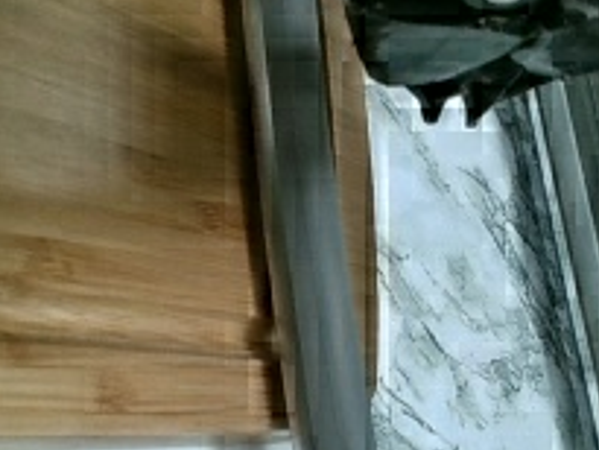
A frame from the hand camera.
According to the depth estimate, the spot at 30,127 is 15.6 cm from the camera.
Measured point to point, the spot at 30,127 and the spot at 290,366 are 6.7 cm apart.
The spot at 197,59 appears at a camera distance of 19.5 cm.
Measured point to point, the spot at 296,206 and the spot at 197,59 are 3.9 cm apart.
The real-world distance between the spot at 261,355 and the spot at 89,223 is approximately 4.6 cm.
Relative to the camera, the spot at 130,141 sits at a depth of 17.3 cm.
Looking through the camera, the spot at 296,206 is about 18.6 cm away.
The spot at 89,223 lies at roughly 15.9 cm from the camera.
